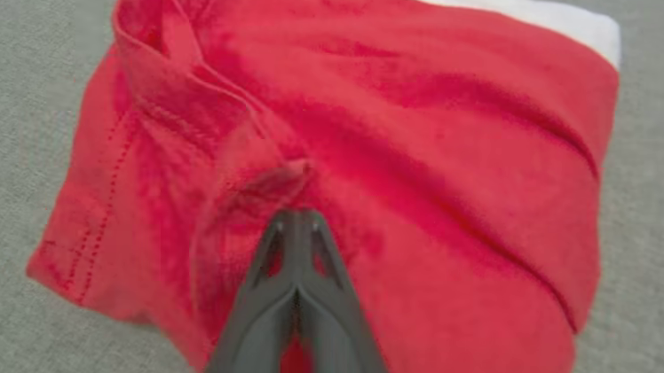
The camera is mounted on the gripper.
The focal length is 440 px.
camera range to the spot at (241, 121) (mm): 114
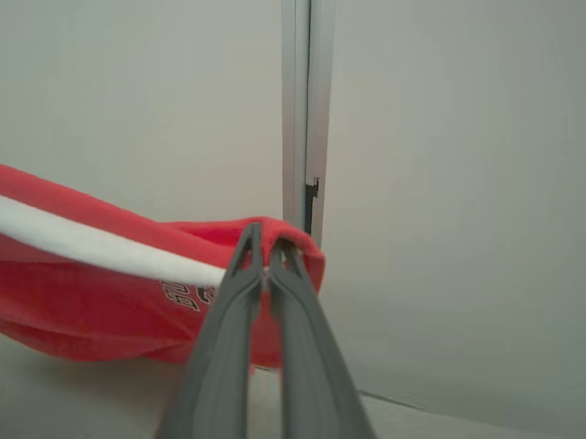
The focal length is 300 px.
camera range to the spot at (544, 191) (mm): 392
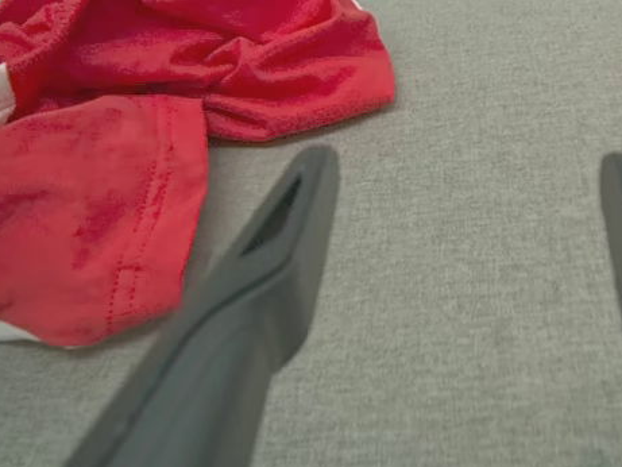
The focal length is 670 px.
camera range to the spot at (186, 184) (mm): 231
